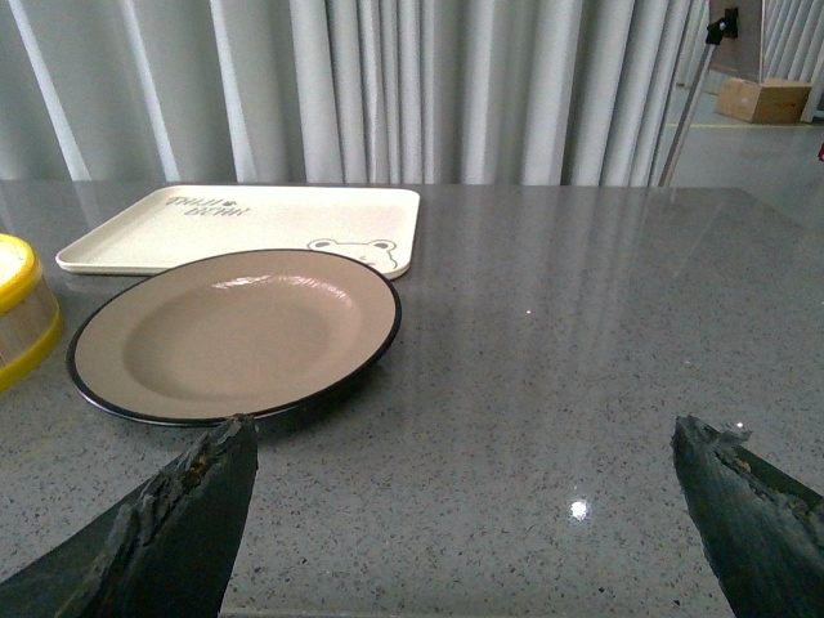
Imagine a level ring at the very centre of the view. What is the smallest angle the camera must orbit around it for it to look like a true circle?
60°
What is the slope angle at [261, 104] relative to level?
89°
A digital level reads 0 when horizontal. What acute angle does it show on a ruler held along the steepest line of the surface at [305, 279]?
32°
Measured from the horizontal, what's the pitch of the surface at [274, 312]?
8°
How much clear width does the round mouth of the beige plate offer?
7.9 in
